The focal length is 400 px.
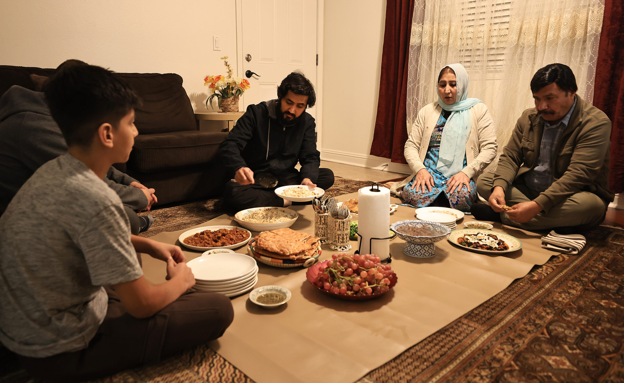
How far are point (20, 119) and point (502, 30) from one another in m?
3.87

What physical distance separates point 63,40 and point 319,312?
3470mm

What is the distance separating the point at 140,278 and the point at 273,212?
56.2 inches

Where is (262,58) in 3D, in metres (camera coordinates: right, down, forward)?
(-0.62, -1.66, 5.01)

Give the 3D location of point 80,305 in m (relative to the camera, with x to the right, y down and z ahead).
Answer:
(-0.61, 0.30, 1.06)

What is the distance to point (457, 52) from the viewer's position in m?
4.11

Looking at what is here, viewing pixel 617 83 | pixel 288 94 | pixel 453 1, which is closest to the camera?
pixel 288 94

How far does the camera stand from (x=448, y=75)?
312cm

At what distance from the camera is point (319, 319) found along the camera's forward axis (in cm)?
149

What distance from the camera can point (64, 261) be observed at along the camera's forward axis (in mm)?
988

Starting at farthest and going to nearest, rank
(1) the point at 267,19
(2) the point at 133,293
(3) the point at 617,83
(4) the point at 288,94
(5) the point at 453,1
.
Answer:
1. (1) the point at 267,19
2. (5) the point at 453,1
3. (3) the point at 617,83
4. (4) the point at 288,94
5. (2) the point at 133,293

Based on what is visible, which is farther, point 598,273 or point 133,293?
point 598,273

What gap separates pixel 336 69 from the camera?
18.2ft

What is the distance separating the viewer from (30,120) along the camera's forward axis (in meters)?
1.73

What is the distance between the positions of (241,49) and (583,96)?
354 cm

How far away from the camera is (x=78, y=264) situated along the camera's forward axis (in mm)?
1010

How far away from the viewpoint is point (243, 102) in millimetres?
4930

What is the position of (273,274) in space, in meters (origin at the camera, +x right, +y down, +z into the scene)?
(-0.18, 0.38, 1.84)

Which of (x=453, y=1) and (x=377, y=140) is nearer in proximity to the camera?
(x=453, y=1)

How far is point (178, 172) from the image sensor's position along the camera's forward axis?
3207 mm

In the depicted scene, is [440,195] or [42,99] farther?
[440,195]

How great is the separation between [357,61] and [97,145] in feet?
15.3

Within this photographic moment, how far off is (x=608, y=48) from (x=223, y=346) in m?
3.59
